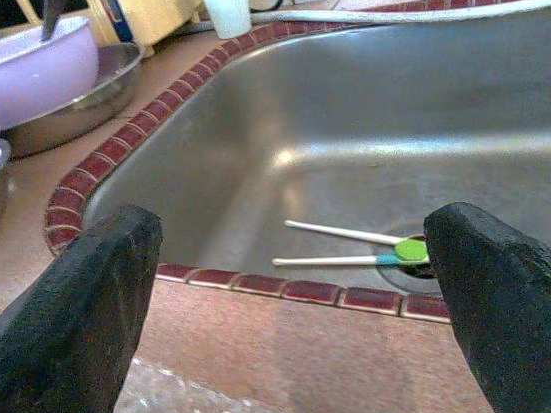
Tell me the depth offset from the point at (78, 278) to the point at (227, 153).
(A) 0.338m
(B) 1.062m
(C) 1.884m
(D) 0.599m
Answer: A
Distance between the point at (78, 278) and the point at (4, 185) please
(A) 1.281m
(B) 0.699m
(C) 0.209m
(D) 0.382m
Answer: C
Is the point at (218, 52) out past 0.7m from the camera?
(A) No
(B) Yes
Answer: A
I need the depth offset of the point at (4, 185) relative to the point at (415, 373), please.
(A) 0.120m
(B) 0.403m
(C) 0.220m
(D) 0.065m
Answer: A
